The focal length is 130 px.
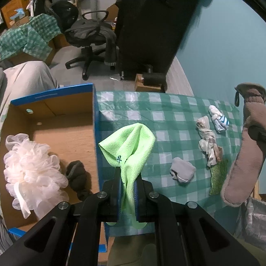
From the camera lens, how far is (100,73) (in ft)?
4.149

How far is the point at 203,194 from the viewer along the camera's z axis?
287 mm

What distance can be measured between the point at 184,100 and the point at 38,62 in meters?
1.158

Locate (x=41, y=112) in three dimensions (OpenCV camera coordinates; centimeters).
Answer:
(-24.1, -5.7, 26.8)

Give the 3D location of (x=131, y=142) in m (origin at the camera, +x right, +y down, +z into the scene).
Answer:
(-0.002, 0.009, 0.115)

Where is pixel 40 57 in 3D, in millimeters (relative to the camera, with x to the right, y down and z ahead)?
(-1039, -893, 944)

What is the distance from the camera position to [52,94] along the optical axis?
0.216 metres

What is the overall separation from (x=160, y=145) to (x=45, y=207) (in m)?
0.296

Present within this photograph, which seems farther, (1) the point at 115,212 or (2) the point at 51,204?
(2) the point at 51,204

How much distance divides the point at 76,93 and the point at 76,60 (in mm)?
1332

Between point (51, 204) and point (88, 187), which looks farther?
point (88, 187)

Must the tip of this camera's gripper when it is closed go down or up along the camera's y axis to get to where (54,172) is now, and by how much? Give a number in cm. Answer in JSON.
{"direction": "down", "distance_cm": 3.4}

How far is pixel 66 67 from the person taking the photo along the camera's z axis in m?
1.249

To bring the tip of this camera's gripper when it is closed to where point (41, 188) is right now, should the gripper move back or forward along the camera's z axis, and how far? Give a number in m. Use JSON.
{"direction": "forward", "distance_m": 0.031}

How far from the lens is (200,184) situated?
0.296 m

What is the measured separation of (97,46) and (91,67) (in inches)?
14.22

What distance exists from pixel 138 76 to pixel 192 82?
1.817ft

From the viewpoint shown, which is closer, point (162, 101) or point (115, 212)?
point (115, 212)

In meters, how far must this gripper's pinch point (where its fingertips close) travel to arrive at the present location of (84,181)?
0.159

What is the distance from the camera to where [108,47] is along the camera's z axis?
959 mm

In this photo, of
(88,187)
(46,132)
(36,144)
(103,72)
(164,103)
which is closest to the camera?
(36,144)

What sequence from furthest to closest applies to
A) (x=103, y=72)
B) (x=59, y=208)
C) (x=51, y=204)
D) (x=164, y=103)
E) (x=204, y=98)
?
(x=103, y=72) → (x=204, y=98) → (x=164, y=103) → (x=51, y=204) → (x=59, y=208)

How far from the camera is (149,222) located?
24.5 centimetres

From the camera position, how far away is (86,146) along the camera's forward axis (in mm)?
290

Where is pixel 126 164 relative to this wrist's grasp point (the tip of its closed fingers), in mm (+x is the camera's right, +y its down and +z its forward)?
(2, -13, -24)

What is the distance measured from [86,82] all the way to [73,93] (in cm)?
112.7

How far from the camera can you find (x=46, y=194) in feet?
0.540
